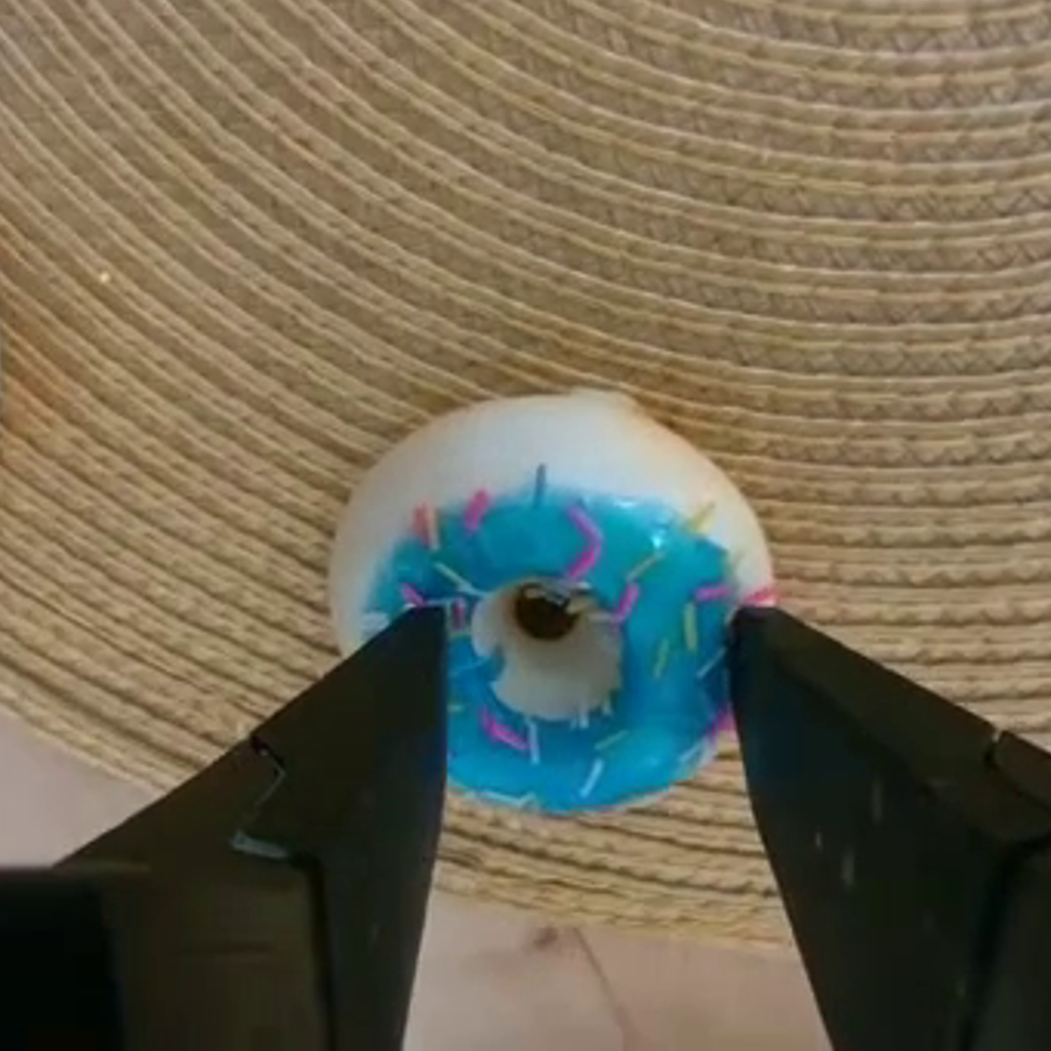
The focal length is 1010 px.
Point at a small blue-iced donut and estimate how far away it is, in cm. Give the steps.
Location: (543, 516)
Edge pixels: (423, 429), (702, 762)
Size in the image = sqrt((702 - 423)^2 + (762 - 429)^2) = 434 px
Actual size: about 4.6 cm
Distance = focal length * actual size / size in the image = 1010 * 4.6 / 434 = 10.7 cm
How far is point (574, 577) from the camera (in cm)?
10.1
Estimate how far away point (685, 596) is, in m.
0.100
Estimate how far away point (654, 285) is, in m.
0.106
